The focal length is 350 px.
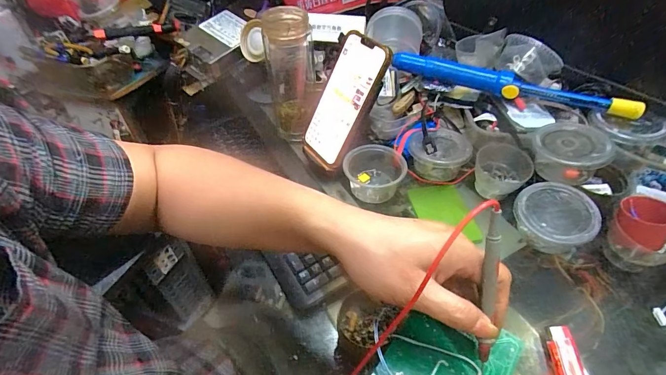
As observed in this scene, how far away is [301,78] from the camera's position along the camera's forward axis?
535mm

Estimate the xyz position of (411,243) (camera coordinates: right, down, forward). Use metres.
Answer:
(0.058, 0.042, 0.262)

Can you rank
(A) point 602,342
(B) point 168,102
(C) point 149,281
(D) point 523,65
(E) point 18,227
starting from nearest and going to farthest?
1. (E) point 18,227
2. (A) point 602,342
3. (D) point 523,65
4. (B) point 168,102
5. (C) point 149,281

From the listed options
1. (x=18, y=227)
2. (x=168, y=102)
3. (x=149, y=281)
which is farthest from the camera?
(x=149, y=281)

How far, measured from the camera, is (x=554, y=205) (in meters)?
0.39

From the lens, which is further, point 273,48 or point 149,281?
point 149,281

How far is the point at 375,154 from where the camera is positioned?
0.51 m

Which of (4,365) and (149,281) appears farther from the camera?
(149,281)

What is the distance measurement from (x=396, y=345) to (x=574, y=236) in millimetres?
216

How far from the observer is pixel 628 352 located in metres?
0.38

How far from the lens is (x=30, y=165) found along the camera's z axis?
243 mm

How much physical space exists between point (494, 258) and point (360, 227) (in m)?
0.10

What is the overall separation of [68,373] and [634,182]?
56.8cm

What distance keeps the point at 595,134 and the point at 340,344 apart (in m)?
0.39

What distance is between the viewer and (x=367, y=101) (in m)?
0.43

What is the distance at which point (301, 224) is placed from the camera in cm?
29.3

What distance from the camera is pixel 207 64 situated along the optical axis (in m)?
0.64

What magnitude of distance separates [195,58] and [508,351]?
642mm

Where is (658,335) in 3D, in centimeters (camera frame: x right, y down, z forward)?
(34.3, 15.6, 37.4)

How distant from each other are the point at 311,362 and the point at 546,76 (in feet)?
1.59

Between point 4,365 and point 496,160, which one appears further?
point 496,160

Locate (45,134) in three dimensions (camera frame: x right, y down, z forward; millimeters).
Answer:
(-216, -40, 267)

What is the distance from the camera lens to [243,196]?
31.9cm
